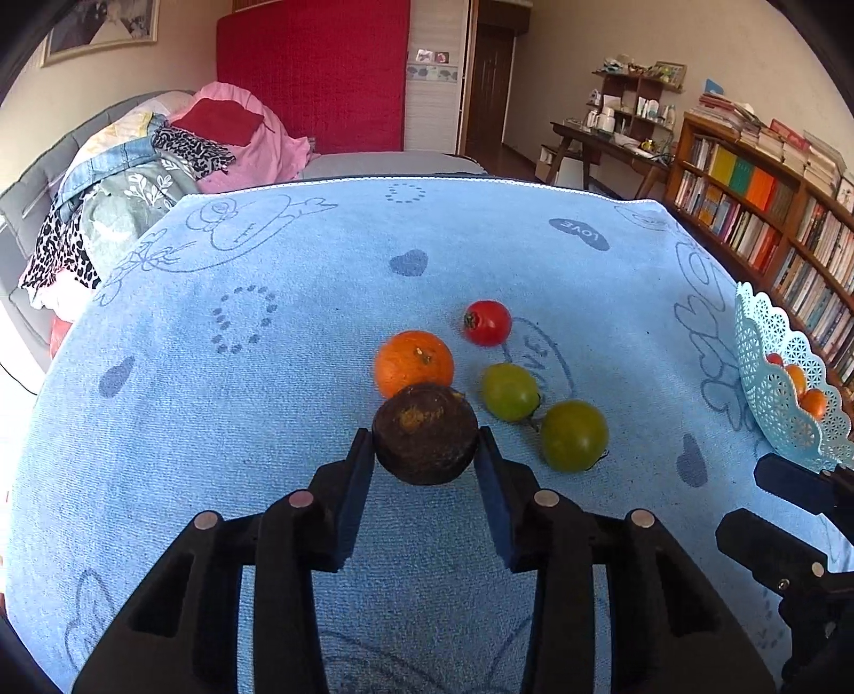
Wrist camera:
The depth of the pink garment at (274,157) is 1270 millimetres.
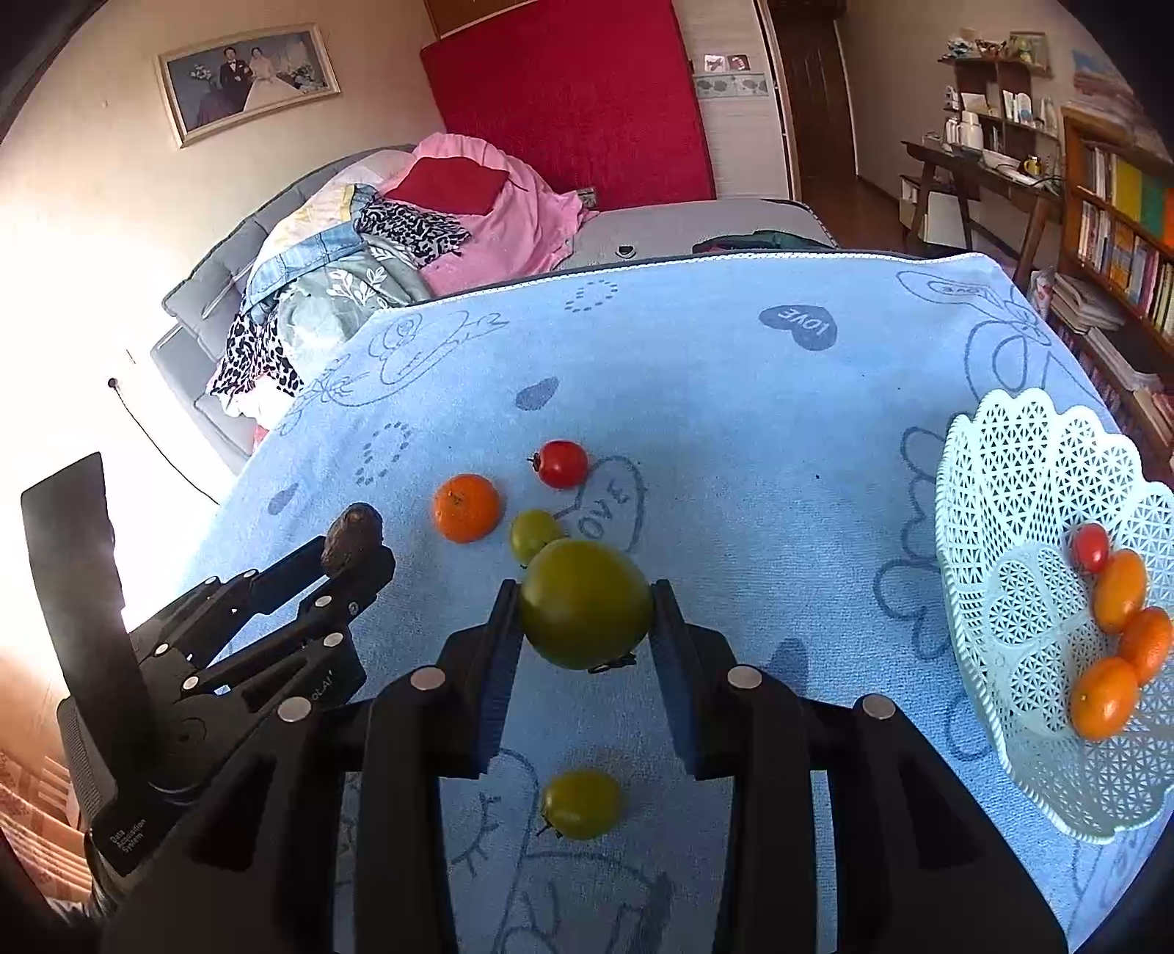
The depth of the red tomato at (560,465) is 253 millimetres.
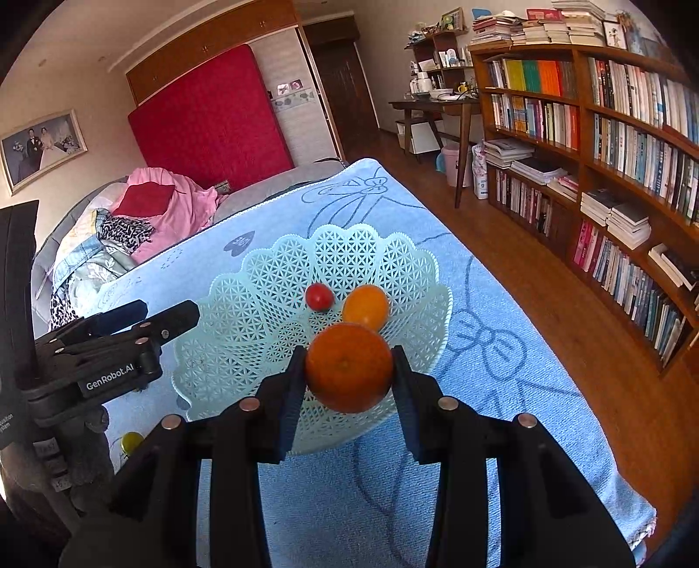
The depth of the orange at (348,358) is 100 millimetres.
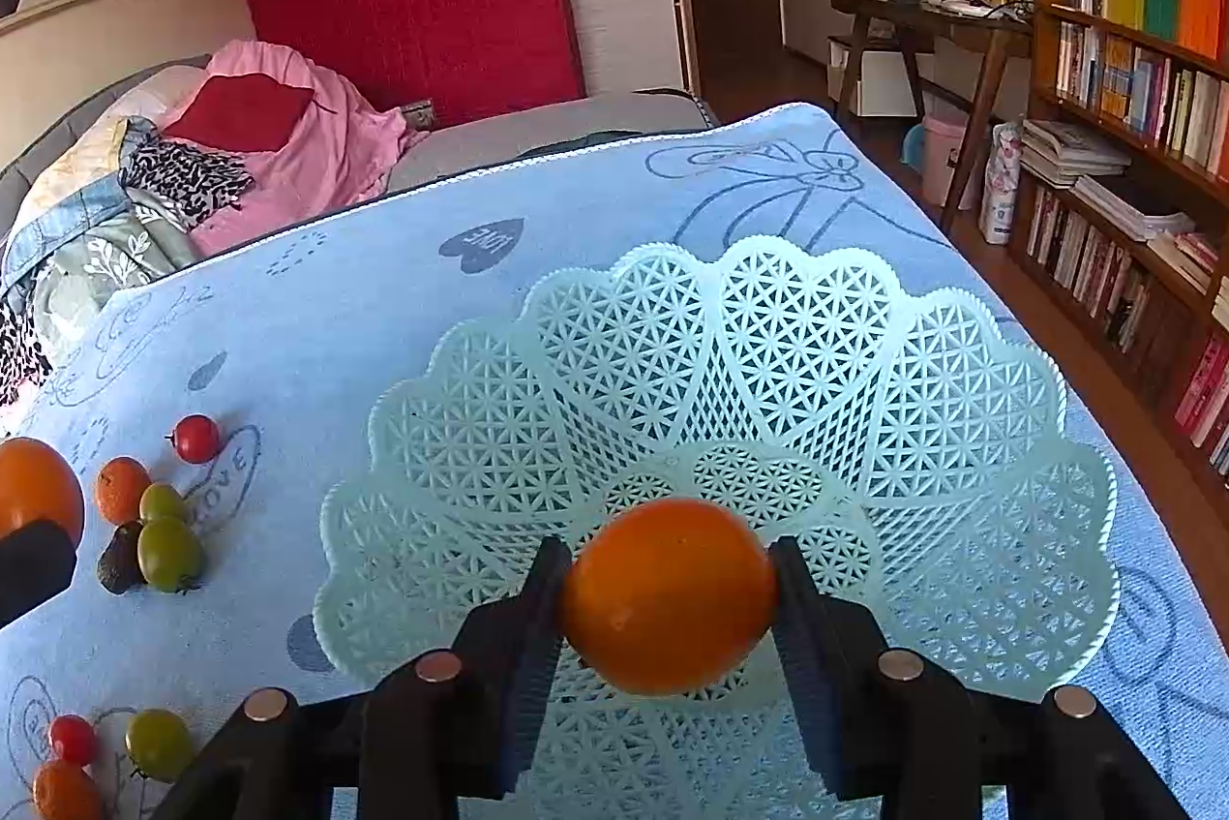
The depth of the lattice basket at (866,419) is 208 millimetres.
